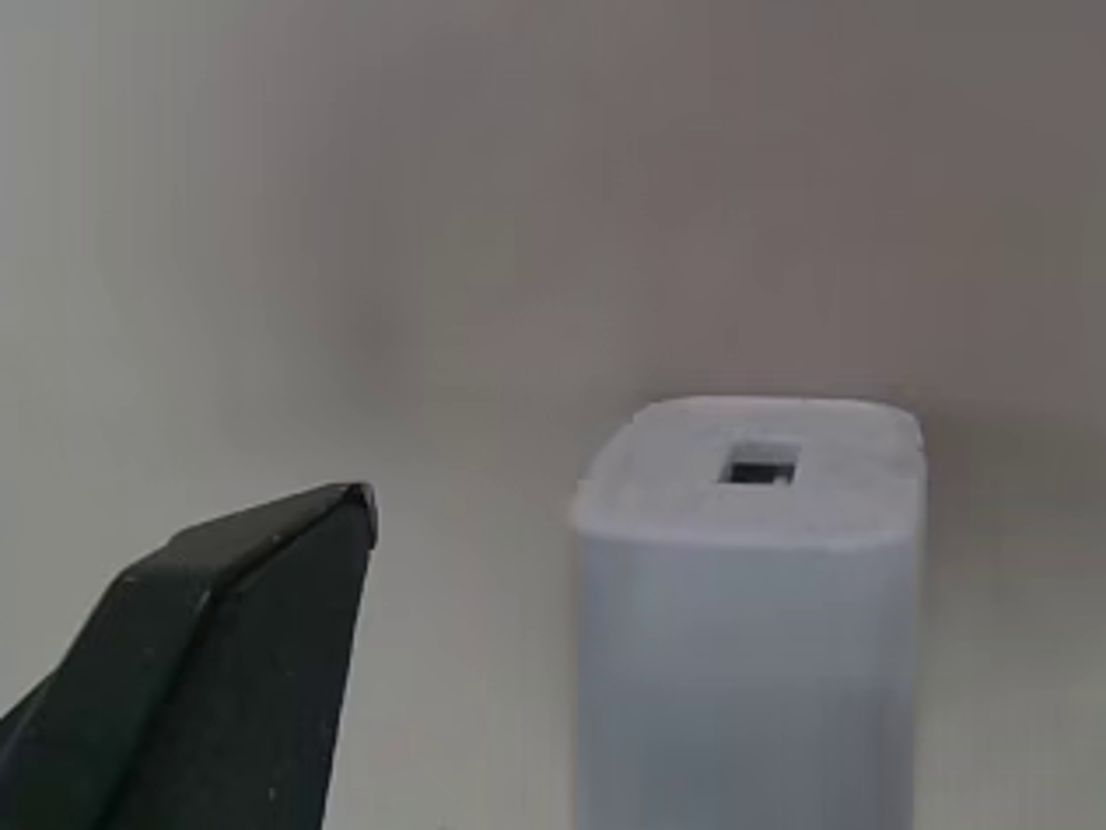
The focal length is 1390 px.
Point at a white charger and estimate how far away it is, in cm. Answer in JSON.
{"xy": [747, 530], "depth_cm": 9.3}
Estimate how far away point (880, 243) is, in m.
0.113
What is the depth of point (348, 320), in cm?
11.9
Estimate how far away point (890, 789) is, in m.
0.096
